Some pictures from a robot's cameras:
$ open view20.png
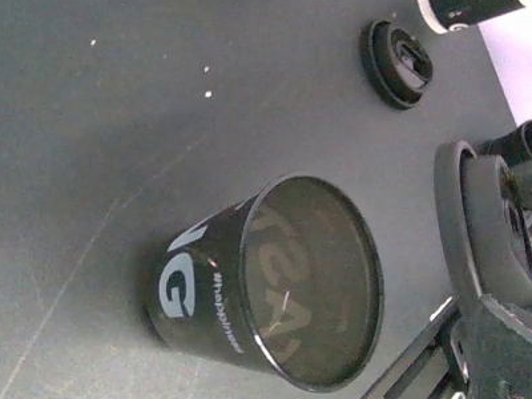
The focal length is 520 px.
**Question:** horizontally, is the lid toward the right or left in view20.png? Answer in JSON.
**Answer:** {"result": "right"}

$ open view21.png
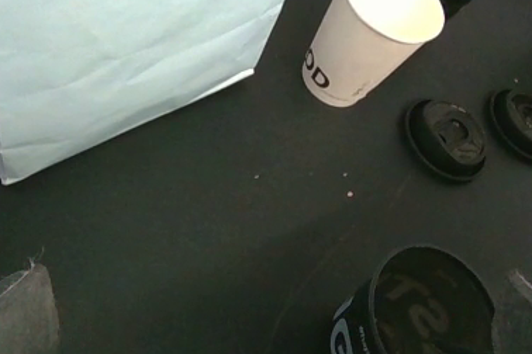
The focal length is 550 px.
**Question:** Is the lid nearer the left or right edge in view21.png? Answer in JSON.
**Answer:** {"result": "right"}

